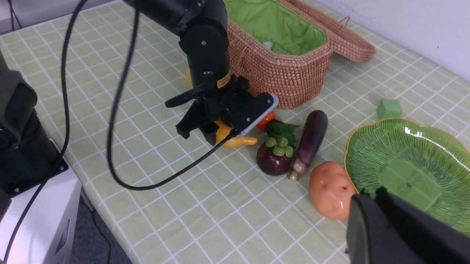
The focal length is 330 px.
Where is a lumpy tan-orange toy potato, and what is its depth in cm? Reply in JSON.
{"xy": [332, 191], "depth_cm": 50.2}
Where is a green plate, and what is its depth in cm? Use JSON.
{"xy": [405, 157], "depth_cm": 62.6}
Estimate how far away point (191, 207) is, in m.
0.534
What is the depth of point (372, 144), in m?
0.626
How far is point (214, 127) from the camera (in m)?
0.528
